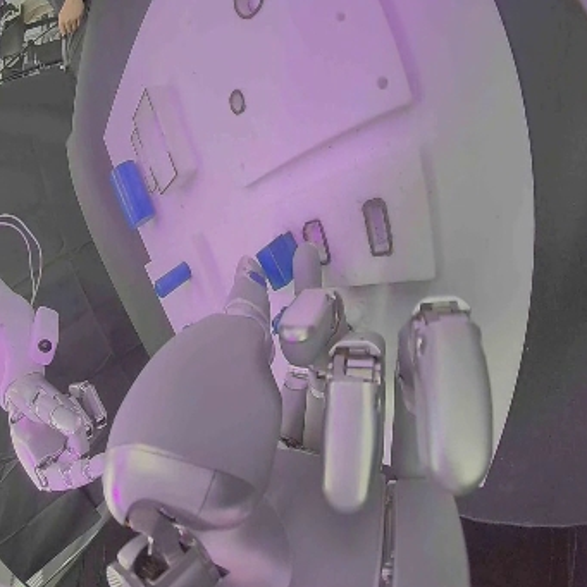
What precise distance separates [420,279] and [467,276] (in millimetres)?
25

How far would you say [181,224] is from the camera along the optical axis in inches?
8.56

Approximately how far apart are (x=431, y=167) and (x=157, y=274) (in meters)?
0.301

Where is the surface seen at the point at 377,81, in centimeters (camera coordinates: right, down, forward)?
(3.8, -7.3, 8.5)

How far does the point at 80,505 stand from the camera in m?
0.571

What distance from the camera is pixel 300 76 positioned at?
10.0 cm

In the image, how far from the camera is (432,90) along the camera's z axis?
0.262 feet

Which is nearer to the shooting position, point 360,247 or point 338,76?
point 338,76

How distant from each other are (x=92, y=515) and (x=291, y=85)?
52.97 inches

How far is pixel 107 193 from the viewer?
317 millimetres

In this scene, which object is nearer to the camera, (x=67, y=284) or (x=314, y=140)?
(x=314, y=140)

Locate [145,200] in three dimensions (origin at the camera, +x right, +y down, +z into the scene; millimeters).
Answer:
(-160, -85, 218)

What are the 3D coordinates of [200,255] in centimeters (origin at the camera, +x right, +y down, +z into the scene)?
(-8.6, -2.9, 20.6)

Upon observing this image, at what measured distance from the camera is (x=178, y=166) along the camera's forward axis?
159mm

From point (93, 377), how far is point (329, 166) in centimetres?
110.2

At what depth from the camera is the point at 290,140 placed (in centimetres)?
11.9

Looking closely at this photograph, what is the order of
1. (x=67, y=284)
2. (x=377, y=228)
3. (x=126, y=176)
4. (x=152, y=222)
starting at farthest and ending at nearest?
(x=67, y=284) > (x=152, y=222) > (x=126, y=176) > (x=377, y=228)

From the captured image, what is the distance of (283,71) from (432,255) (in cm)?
10.4

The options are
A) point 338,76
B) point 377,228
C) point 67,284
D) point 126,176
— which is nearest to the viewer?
point 338,76

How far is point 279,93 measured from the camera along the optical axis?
0.109m

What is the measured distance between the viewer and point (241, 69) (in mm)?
112

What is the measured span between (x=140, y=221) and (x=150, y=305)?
22.4 centimetres

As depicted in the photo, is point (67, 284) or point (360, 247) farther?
point (67, 284)
